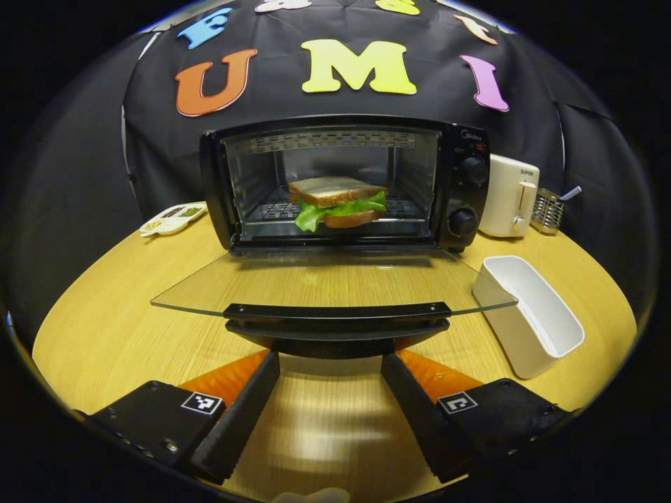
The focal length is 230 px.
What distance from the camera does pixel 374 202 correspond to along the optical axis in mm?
243

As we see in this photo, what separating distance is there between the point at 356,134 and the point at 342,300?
0.22m

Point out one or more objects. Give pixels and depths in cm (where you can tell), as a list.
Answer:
- small snack tray (174, 217): 40.6 cm
- white toaster (509, 195): 26.4 cm
- white rectangular dish (528, 325)
- black electric oven (343, 181): 28.6 cm
- wire utensil holder (546, 209)

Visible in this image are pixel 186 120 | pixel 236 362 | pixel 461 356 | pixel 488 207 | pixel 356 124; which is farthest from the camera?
pixel 186 120

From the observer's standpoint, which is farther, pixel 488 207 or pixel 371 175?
pixel 371 175

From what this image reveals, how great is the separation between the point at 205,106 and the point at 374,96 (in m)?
0.50

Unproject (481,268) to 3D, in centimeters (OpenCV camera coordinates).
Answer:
(14.9, 1.9, 19.1)

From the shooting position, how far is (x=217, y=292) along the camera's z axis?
0.23m

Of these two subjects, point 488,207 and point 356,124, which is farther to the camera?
point 488,207

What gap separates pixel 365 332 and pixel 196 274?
0.26 meters

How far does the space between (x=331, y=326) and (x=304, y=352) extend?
0.03 m

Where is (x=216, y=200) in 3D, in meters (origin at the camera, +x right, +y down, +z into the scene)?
(-0.141, -0.070, 0.231)

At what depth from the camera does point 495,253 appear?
0.920 ft

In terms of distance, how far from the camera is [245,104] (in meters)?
0.47

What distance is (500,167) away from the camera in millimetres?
251

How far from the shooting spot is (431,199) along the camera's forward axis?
0.24m

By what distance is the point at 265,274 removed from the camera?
0.26 meters

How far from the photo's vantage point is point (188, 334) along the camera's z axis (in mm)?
172
